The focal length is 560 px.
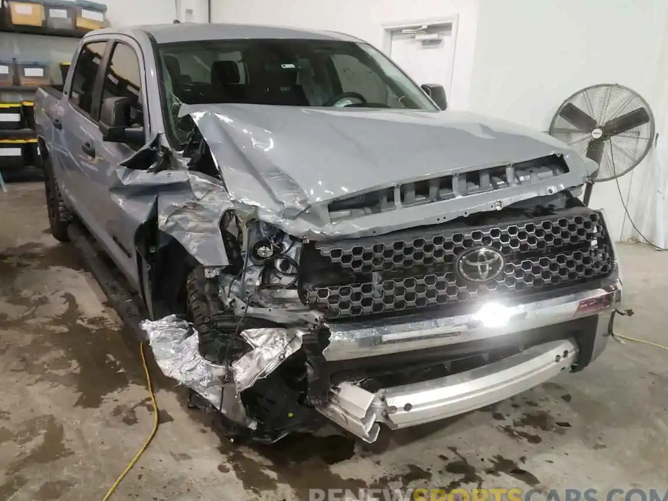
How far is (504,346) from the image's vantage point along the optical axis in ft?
6.80

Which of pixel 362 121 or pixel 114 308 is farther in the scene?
pixel 114 308

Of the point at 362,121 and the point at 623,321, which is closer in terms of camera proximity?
the point at 362,121

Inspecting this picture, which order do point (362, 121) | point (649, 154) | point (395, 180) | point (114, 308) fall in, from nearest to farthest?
1. point (395, 180)
2. point (362, 121)
3. point (114, 308)
4. point (649, 154)

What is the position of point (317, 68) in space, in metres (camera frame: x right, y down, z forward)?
(-0.09, -1.02, 3.14)

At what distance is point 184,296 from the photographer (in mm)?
2514

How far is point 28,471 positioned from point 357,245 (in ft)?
5.12

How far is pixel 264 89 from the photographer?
2886mm

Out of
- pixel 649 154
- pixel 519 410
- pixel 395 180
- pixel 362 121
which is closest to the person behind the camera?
pixel 395 180

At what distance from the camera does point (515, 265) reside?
6.77 ft

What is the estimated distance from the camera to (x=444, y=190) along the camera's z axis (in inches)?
81.8

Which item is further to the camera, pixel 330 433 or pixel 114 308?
pixel 114 308

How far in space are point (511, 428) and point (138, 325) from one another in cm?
189

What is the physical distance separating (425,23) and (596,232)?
3160 millimetres

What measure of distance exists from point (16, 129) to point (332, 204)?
22.4ft

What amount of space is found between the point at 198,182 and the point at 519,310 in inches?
49.4

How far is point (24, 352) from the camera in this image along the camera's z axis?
3.06 m

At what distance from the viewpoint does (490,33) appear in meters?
4.49

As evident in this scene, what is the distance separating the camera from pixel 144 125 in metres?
2.60

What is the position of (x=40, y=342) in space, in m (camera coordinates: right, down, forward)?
(-1.68, 0.53, 3.18)

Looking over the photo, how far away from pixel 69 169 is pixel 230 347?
255cm

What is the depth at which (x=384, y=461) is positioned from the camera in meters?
2.32

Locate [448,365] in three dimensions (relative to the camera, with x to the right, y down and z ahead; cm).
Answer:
(43, 43, 211)
